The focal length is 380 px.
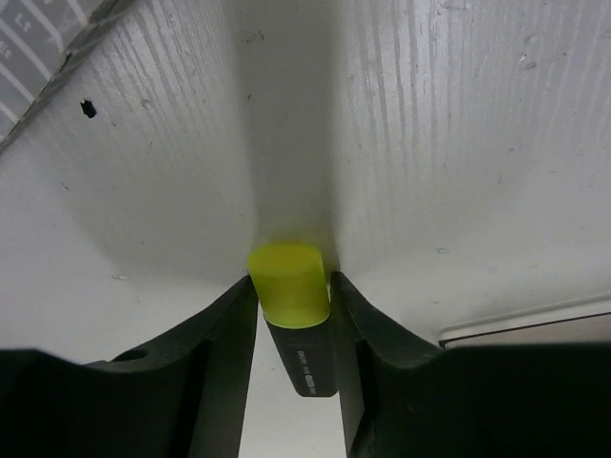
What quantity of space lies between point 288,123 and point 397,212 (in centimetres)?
5.0

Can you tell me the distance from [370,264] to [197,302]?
0.245 ft

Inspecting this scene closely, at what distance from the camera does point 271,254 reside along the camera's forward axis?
13.4 cm

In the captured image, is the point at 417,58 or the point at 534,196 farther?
the point at 534,196

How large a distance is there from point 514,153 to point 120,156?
120 millimetres

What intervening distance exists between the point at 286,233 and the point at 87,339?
0.11 metres

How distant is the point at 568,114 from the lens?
0.11 m

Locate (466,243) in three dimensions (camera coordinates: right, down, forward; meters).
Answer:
(0.061, 0.005, 0.143)

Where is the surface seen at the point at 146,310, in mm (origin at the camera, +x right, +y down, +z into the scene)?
(-69, 34, 162)

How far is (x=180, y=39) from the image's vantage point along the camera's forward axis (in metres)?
0.09

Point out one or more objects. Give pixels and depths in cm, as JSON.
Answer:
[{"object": "yellow cap", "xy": [290, 288], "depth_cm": 13.3}]

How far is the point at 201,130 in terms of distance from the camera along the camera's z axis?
0.11 meters

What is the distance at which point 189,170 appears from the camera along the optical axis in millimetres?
116

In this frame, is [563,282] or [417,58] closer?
[417,58]

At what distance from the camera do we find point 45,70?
0.07m

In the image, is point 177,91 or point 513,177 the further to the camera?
point 513,177

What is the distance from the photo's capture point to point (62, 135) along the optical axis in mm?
105

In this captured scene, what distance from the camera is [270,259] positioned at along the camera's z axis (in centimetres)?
13.3
